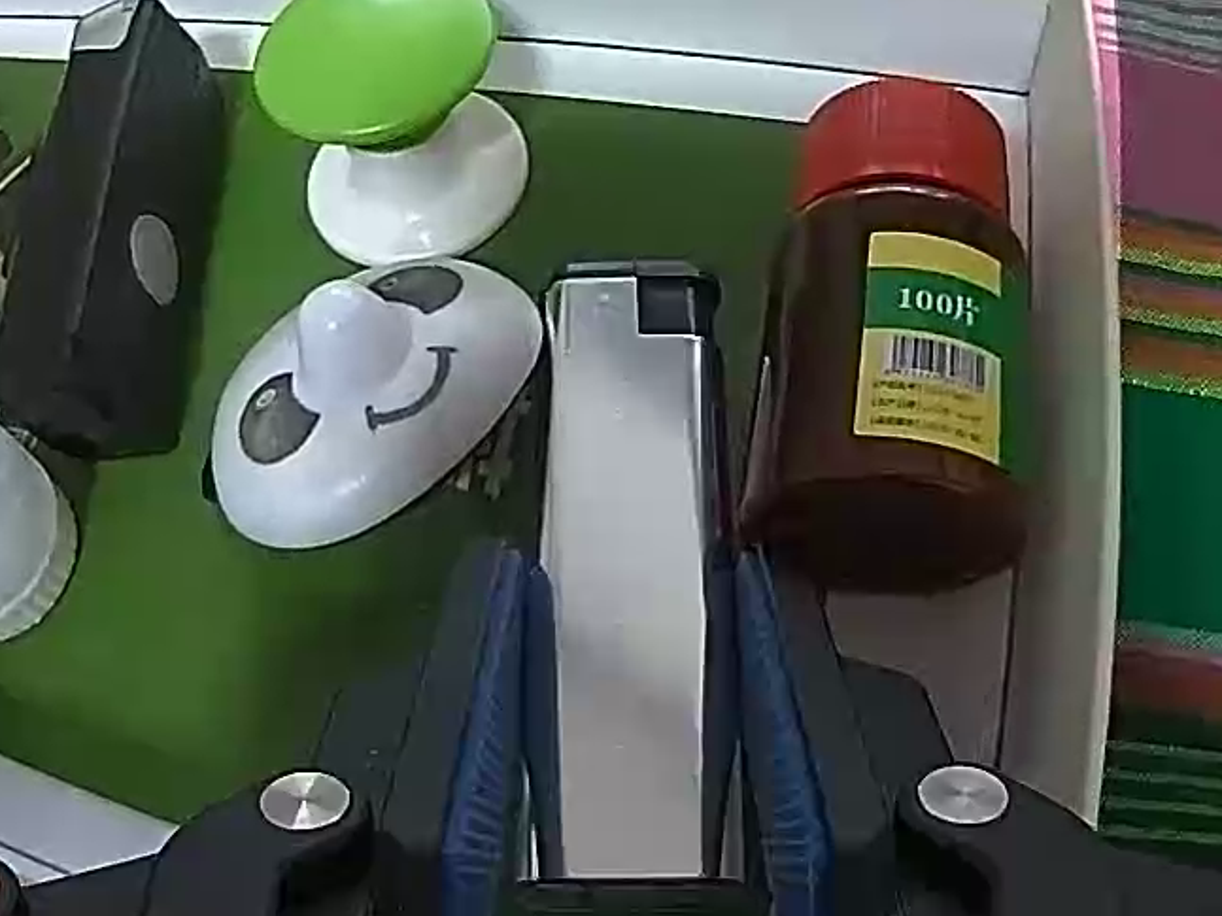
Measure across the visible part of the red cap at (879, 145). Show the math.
Actual size: about 2.5 cm
Edge pixels: (802, 142), (1006, 151)
Size in pixels = sqrt((1006 - 802)^2 + (151 - 142)^2) = 204 px
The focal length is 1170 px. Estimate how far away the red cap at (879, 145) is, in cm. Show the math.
Distance from the camera = focal length * actual size / size in pixels = 1170 * 2.5 / 204 = 14.3 cm
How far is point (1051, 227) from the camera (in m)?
0.140
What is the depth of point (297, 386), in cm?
13.1
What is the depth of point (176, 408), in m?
0.150
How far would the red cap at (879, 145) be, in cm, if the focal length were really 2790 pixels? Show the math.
Distance from the camera = focal length * actual size / size in pixels = 2790 * 2.5 / 204 = 34.2 cm
